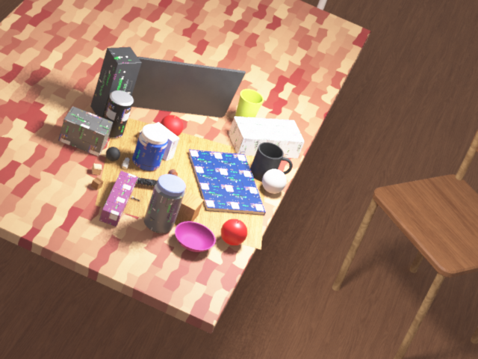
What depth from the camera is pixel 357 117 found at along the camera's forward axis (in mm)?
5954

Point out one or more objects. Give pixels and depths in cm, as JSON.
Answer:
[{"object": "box", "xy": [85, 131], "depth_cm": 368.0}]

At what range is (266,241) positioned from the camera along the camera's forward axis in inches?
200.70

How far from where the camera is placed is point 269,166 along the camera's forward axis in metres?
3.81

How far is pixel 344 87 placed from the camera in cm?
611.5

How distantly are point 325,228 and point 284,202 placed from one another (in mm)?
192

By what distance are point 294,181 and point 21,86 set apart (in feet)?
5.94

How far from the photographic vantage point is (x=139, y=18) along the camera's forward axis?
14.197 feet

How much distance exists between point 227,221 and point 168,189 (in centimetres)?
20.3

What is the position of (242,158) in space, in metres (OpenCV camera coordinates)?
(0.009, -0.060, 3.884)

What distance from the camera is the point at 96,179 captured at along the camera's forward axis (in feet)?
11.81

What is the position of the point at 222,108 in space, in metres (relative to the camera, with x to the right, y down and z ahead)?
(-0.047, -0.205, 3.996)

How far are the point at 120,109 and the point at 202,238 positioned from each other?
44.4cm

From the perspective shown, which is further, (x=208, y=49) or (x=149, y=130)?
(x=208, y=49)

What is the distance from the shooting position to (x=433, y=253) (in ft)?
14.95

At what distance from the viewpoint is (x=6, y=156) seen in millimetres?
3599

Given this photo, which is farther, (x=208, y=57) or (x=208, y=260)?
(x=208, y=57)
